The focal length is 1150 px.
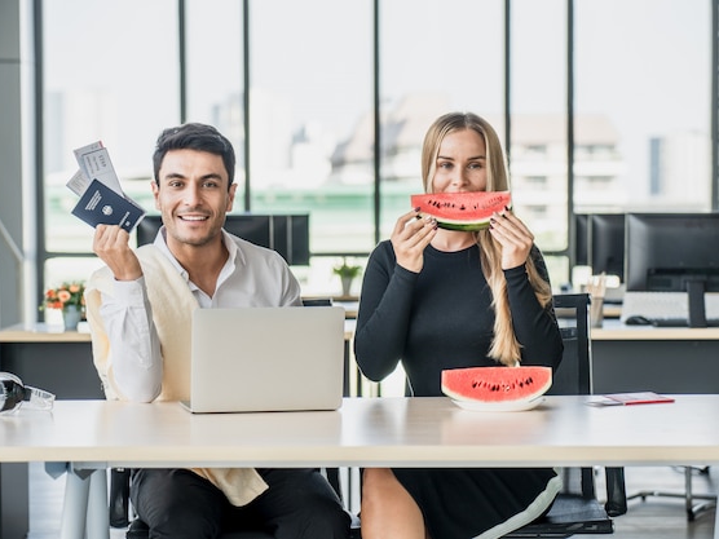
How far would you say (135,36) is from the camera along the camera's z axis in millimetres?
7956

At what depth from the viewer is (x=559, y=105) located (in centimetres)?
793

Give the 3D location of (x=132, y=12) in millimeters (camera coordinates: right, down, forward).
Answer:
(-1572, -1782, 7960)

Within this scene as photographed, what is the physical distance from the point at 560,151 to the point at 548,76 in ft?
1.72

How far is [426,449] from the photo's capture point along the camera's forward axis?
2052 millimetres

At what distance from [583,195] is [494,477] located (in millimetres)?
5717

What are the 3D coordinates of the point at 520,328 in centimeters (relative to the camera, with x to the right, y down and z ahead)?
(38, 14, 269)

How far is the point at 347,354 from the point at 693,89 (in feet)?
15.4

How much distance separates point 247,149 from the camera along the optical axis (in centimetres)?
799

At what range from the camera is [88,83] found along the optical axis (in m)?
7.95

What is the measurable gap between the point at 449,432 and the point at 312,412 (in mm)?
333

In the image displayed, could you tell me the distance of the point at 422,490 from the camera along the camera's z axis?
2.39 metres

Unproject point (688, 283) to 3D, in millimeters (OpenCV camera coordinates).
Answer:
(1307, 57, 4550)

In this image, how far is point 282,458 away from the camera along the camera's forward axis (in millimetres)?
2054

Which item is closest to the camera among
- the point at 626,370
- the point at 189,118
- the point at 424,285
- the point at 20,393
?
the point at 20,393

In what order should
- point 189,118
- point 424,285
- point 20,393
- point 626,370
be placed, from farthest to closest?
point 189,118 → point 626,370 → point 424,285 → point 20,393

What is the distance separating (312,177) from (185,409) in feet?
18.6

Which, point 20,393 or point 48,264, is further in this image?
point 48,264

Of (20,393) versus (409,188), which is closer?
(20,393)

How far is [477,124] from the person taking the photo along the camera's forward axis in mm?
2854

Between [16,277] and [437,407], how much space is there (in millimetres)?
5685

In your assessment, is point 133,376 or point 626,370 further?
point 626,370

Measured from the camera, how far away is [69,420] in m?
2.33
